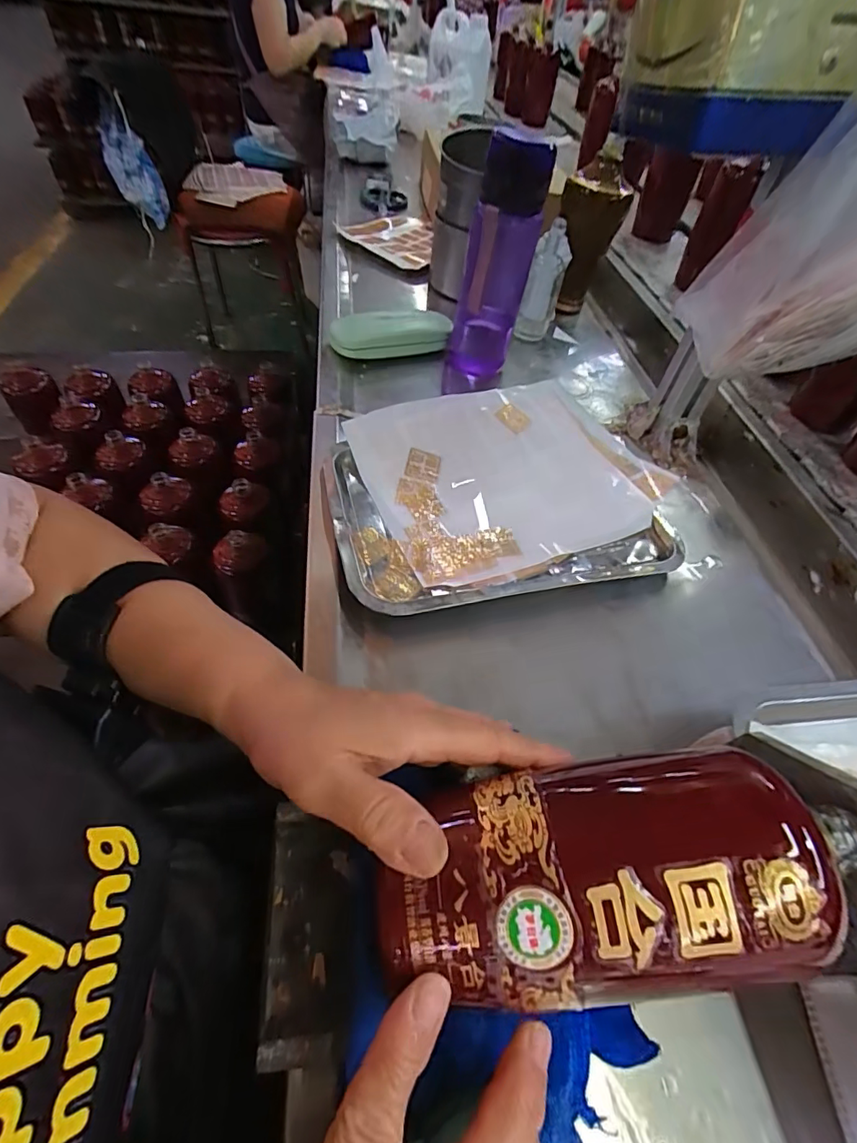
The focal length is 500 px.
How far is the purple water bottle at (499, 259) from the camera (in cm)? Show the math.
Opposite edges: (527, 134), (469, 392)
Actual size ≈ 29.4 cm
Size in pixels = sqrt((527 - 469)^2 + (392 - 134)^2) = 264 px
Depth = focal length * actual size / size in pixels = 500 * 29.4 / 264 = 55.7 cm
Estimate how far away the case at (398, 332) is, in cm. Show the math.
Opposite edges: (328, 339), (451, 331)
Actual size ≈ 15.4 cm
Size in pixels = sqrt((451 - 328)^2 + (339 - 331)^2) = 123 px
Depth = focal length * actual size / size in pixels = 500 * 15.4 / 123 = 62.6 cm
